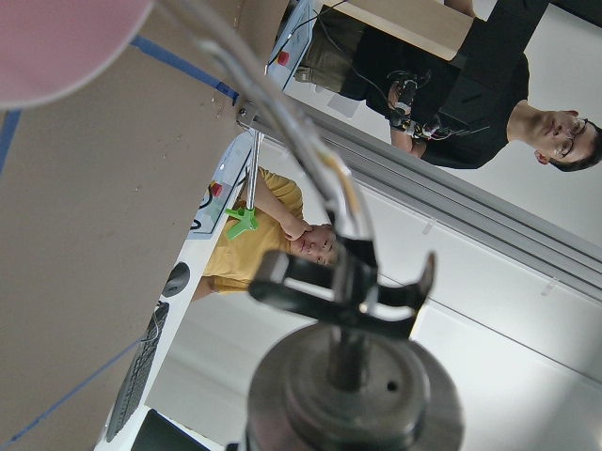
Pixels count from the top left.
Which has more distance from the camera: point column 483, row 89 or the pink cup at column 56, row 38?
point column 483, row 89
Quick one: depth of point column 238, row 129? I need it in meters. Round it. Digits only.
0.62
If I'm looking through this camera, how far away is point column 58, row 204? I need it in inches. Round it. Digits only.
13
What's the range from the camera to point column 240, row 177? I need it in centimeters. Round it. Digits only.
113
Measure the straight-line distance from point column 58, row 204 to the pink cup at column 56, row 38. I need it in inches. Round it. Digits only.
10
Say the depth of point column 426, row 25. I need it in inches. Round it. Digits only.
46
